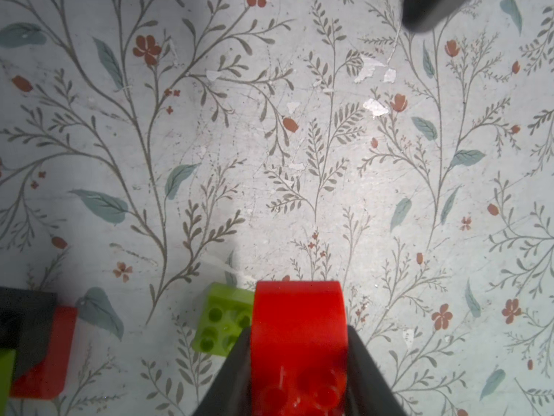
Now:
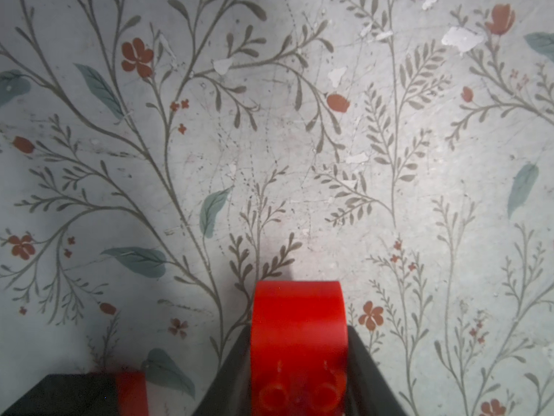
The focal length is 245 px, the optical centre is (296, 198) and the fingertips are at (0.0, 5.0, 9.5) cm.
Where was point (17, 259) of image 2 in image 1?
out of view
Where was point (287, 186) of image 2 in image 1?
[242, 174]
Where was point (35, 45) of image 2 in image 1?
[61, 12]
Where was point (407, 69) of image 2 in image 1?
[339, 116]
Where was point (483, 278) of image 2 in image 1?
[369, 272]
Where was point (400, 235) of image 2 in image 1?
[317, 228]
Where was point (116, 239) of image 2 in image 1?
[86, 182]
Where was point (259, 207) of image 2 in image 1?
[217, 184]
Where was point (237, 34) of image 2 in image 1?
[228, 57]
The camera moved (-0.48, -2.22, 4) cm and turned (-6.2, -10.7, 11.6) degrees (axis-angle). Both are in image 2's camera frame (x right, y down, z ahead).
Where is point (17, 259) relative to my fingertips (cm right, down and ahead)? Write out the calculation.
In image 1: out of view, so can't triangulate
Depth by eye ~ 12.4 cm
Right of the camera ~ -14.2 cm
Down from the camera ~ 2.9 cm
Offset = (right, down, depth) - fingertips = (-14.2, 2.9, 12.4) - (0.0, 5.0, 9.5) = (-14.2, -2.1, 2.9) cm
Between the fingers? no
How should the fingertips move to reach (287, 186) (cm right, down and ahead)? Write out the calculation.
In image 1: (242, 174)
Lens distortion: small
Corrected for the turn = (242, 174) rotated by (6.2, 10.7, -11.6) degrees = (282, 155)
Shift in y = 155 - 186 = -31 px
Pixels from centre = 155 - 198 = -43 px
Depth = (focal length * move down - pixels from centre * move ahead) / shift = (245 * (-2.22) - (-43) * 4) / (-31) = (-543.9 - (-172)) / (-31) = -371.9 / (-31) = 12.0 cm
Right of the camera = (x - centre x) * depth / focal length = (287 - 296) * 12.0 / 245 = -0.4 cm
Down from the camera = (y - centre y) * depth / focal length = (186 - 198) * 12.0 / 245 = -0.6 cm
Offset = (right, down, depth) - fingertips = (-0.4, -0.6, 12.0) - (0.0, 5.0, 9.5) = (-0.4, -5.6, 2.5) cm
Between the fingers? no
